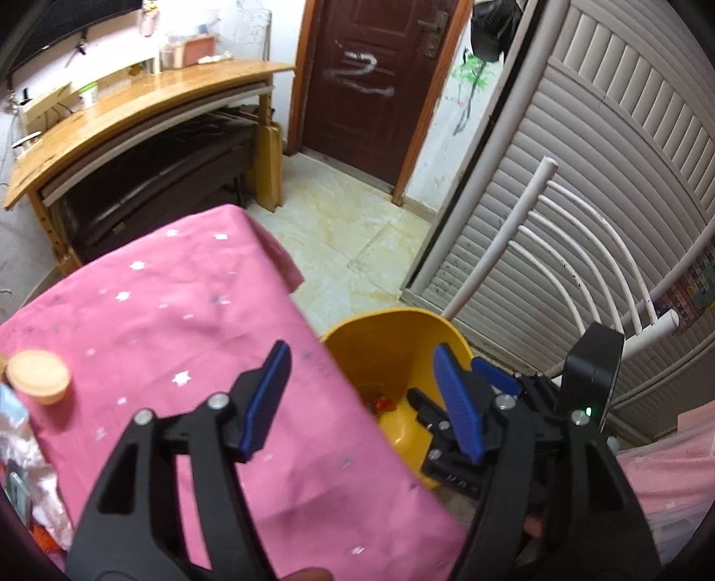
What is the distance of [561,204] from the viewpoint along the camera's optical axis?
56.8 centimetres

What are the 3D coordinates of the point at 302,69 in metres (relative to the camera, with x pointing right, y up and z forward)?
(-0.357, 1.278, 1.264)

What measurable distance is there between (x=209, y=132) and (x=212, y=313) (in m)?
1.053

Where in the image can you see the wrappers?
[27,452]

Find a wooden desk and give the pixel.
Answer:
(134, 107)

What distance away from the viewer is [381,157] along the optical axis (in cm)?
151.2

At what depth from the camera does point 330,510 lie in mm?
123

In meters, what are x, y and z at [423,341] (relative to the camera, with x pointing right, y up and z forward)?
(0.093, -0.089, 0.402)

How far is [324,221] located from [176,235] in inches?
47.67

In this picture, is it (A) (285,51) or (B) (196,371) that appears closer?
(B) (196,371)

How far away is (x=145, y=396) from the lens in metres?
0.134

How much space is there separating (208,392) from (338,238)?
48.12 inches

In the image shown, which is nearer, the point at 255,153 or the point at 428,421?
the point at 428,421

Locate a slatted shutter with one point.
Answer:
(603, 179)

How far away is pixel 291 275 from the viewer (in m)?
0.413

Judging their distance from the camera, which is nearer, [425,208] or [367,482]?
[367,482]

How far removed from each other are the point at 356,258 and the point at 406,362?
871 millimetres

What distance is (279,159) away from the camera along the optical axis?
1.165m

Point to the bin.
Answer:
[393,331]

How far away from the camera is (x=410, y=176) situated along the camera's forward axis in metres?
1.446

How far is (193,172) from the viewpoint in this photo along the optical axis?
82.7cm

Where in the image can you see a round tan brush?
(39, 378)
